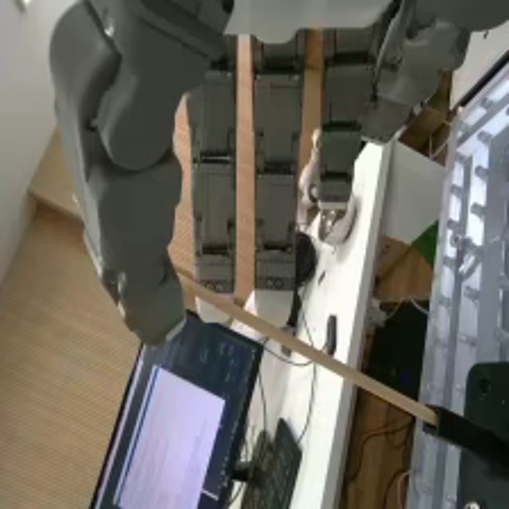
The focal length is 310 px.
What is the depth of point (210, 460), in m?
0.802
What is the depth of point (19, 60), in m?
2.044
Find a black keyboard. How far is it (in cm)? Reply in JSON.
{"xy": [278, 464], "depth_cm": 66.2}
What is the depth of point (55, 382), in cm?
232.8
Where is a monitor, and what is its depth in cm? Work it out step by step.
Position in the image: (178, 432)
Edges: (124, 405), (241, 440)
Size in pixels = sqrt((241 - 124)^2 + (440 - 405)^2) = 122 px
Actual size: about 32.4 cm
Distance = focal length * actual size / size in pixels = 310 * 32.4 / 122 = 82.3 cm
